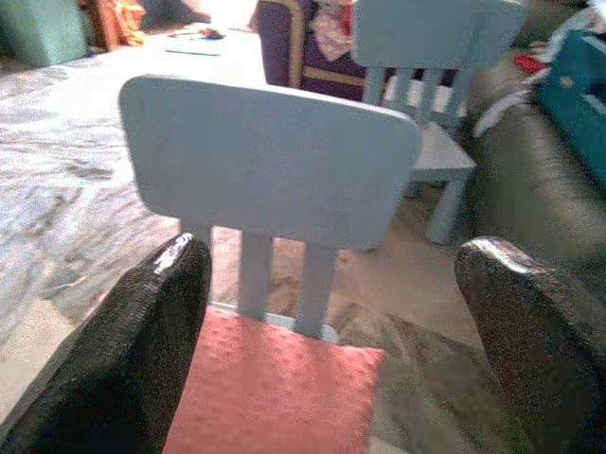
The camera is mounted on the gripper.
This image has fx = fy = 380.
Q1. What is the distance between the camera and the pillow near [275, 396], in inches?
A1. 17.6 in

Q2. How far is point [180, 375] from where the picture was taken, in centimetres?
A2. 8.4 cm

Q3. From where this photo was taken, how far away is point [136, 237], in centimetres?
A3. 115.8 cm

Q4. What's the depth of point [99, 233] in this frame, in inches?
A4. 45.7 in

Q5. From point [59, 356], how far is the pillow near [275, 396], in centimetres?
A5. 42.5 cm

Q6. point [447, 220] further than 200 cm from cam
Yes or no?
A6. no

